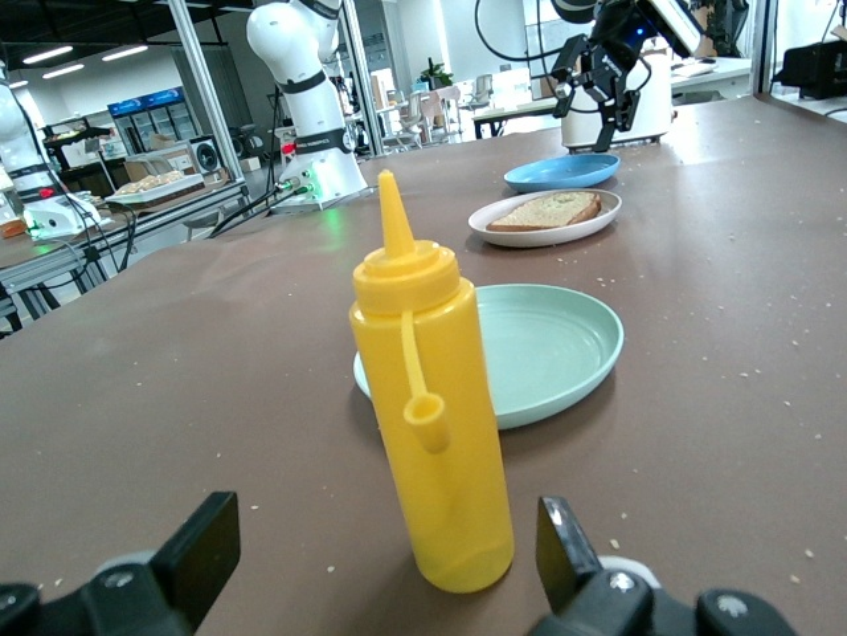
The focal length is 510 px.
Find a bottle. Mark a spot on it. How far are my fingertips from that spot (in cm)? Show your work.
Where the fingertips would meet: pixel (393, 506), depth ≈ 16.4 cm
Bottle: pixel (413, 312), depth ≈ 17.3 cm
Forward = object depth - fingertip depth = 17.3 - 16.4 = 0.9 cm
Right of the fingertips ≈ 0.6 cm
Down from the fingertips ≈ -6.2 cm
Straight-line distance = sqrt(forward^2 + right^2 + down^2) = sqrt(0.9^2 + 0.6^2 + (-6.2)^2) = 6.3 cm
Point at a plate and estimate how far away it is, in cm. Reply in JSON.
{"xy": [551, 338], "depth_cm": 40.3}
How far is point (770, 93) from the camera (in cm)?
138.6
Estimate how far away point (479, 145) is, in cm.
157.8
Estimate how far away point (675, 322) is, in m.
0.404
